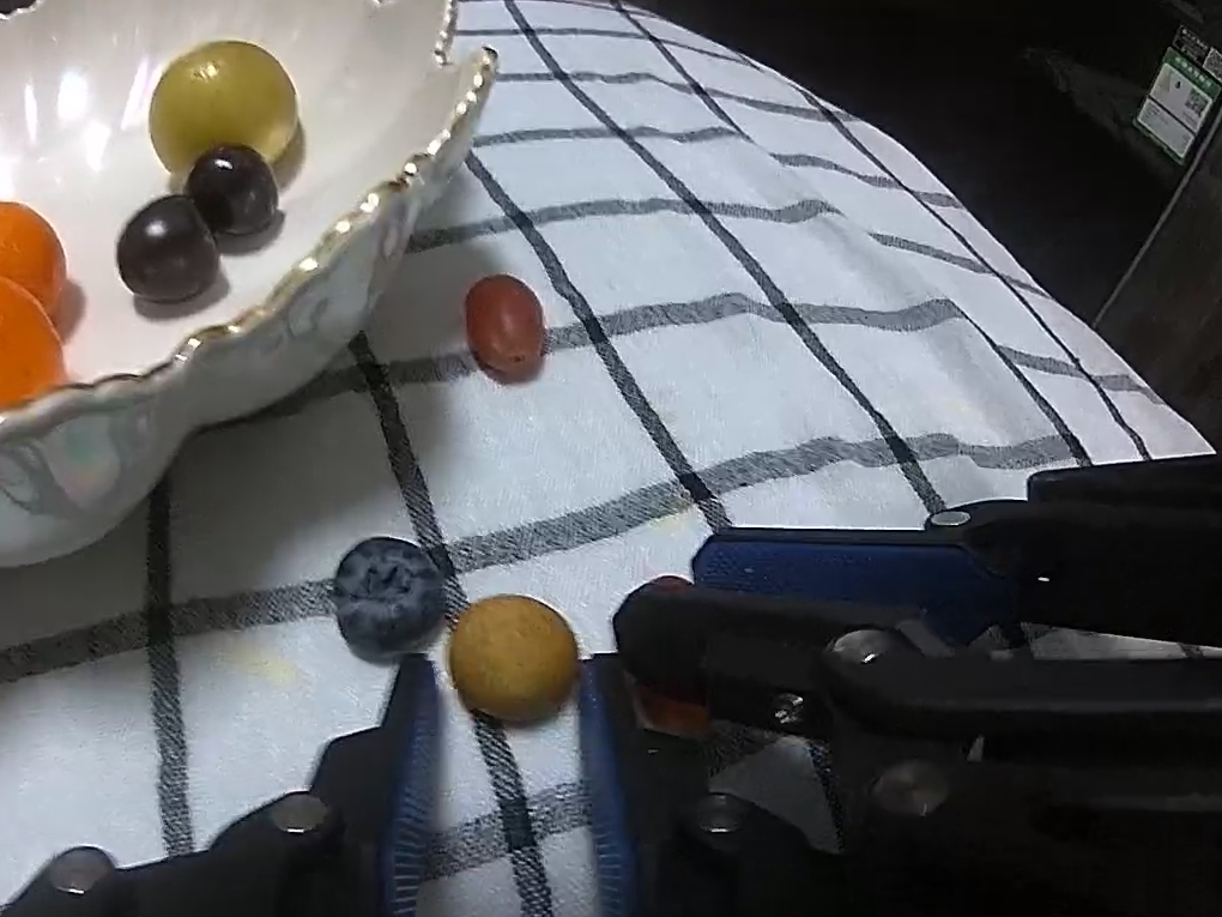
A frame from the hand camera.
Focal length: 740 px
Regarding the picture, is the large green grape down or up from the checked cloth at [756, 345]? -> up
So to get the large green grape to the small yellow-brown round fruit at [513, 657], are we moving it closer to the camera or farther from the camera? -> closer
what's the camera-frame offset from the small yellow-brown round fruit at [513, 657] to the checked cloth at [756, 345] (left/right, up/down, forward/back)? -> 6.6 centimeters to the right, then 6.6 centimeters up, then 6.7 centimeters forward
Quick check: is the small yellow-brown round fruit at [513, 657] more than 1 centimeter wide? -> yep
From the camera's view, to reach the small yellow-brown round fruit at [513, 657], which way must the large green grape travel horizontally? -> right
